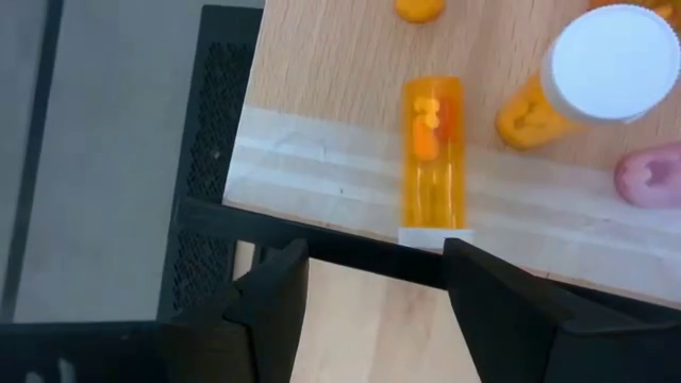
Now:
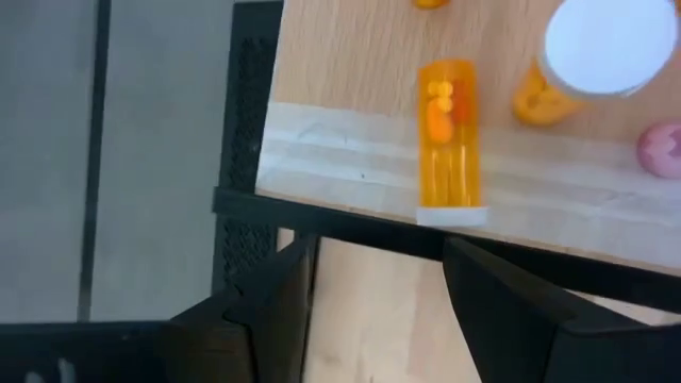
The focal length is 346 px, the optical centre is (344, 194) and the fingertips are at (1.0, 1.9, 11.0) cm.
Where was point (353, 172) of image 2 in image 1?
[332, 186]
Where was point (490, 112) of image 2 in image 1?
[475, 132]
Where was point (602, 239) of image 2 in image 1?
[580, 265]
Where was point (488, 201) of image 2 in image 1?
[472, 222]
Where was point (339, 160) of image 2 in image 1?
[317, 172]
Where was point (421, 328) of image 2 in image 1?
[384, 351]
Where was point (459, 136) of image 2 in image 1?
[445, 154]
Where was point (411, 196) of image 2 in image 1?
[393, 214]
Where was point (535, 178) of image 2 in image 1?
[516, 203]
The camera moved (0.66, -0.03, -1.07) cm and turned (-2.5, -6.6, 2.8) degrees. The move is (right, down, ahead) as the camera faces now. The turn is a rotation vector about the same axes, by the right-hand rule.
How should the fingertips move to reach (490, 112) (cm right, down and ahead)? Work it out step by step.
In image 1: (475, 132)
Lens distortion: small
With the camera's turn undone = (475, 132) rotated by (2.5, 6.6, -2.8) degrees = (521, 105)
Disparity in x = 521 - 490 = 31 px
Pixels from centre = 521 - 344 = 177 px
Depth = (focal length × move right - pixels from centre × move ahead) / disparity = (346 × 0.66 - 177 × (-1.07)) / 31 = (228.36 - (-189.39)) / 31 = 417.75 / 31 = 13.5 cm
Right of the camera = (x - centre x) × depth / focal length = (490 - 344) × 13.5 / 346 = 5.7 cm
Down from the camera = (y - centre y) × depth / focal length = (112 - 194) × 13.5 / 346 = -3.2 cm
Offset = (right, down, depth) - fingertips = (5.7, -3.2, 13.5) - (1.0, 1.9, 11.0) = (4.7, -5.1, 2.5) cm
Would closing now pinch that exact spot? no
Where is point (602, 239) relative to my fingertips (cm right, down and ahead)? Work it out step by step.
In image 1: (580, 265)
Lens distortion: small
With the camera's turn undone = (580, 265) rotated by (2.5, 6.6, -2.8) degrees = (645, 242)
Disparity in x = 645 - 602 = 43 px
Pixels from centre = 645 - 344 = 301 px
Depth = (focal length × move right - pixels from centre × move ahead) / disparity = (346 × 0.66 - 301 × (-1.07)) / 43 = (228.36 - (-322.07)) / 43 = 550.43 / 43 = 12.8 cm
Right of the camera ≈ 9.7 cm
Down from the camera ≈ 1.7 cm
Offset = (right, down, depth) - fingertips = (9.7, 1.7, 12.8) - (1.0, 1.9, 11.0) = (8.7, -0.2, 1.8) cm
Would closing now pinch that exact spot? no
